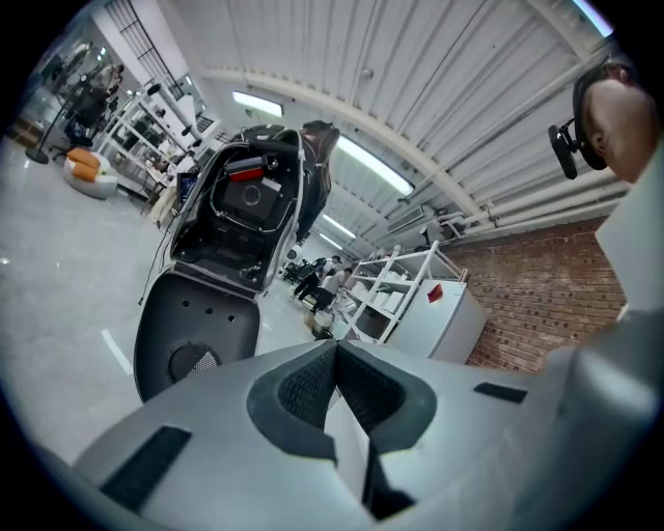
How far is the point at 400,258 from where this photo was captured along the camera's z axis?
92.95 inches

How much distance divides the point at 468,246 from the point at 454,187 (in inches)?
36.76

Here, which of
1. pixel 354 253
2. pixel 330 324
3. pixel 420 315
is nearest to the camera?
pixel 420 315

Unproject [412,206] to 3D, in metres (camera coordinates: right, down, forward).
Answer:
(1.518, -1.095, 2.795)

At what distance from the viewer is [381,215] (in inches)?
147.48

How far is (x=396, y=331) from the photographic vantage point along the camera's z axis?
57.11 inches

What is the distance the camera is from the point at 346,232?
495.2cm

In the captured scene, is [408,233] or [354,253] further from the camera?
[354,253]

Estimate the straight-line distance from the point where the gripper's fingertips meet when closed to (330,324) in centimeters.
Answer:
275.9

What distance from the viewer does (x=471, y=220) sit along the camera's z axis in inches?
63.39

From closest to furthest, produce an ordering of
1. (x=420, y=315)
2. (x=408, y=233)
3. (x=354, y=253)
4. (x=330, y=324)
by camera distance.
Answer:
(x=420, y=315), (x=330, y=324), (x=408, y=233), (x=354, y=253)

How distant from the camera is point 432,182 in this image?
2010 mm

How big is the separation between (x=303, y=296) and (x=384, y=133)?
3.870 m

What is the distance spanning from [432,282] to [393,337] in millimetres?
677

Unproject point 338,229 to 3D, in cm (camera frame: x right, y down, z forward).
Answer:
(12.6, -107.3, 501.7)

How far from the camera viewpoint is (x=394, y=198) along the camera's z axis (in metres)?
2.902

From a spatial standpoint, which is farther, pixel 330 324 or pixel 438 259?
pixel 330 324

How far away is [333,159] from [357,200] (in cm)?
117.0

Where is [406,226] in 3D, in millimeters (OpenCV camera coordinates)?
(1456, -738, 2998)

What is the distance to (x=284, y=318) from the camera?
8.541 ft

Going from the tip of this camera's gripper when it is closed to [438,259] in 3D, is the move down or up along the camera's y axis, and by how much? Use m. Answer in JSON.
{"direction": "up", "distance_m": 0.087}

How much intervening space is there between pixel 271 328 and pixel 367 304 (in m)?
1.495

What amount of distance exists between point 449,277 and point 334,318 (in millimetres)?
2004

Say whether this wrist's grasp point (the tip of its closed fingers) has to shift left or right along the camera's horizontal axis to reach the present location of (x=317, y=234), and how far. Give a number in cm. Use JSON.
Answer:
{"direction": "left", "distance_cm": 62.7}

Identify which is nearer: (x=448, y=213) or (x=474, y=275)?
(x=474, y=275)

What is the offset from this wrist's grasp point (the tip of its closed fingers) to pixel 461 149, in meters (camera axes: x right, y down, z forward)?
(1.480, -1.386, 1.192)

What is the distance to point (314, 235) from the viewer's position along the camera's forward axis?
18.524ft
